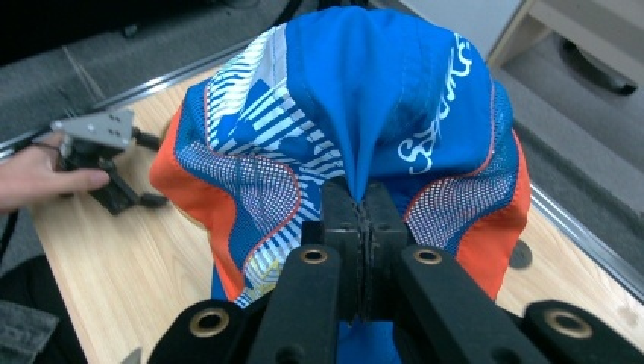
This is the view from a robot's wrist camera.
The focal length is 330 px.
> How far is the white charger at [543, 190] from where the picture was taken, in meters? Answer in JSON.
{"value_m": null}
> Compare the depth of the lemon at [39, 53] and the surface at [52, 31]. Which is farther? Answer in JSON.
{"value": null}
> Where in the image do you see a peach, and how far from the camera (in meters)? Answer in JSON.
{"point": null, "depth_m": null}
> The surface at [108, 100] is how far from the camera, in meters? Answer in JSON.
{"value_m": 1.301}
> Give a pixel on the cap, and its distance along the optical axis in meters. Answer in JSON.
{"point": [365, 106], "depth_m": 0.099}
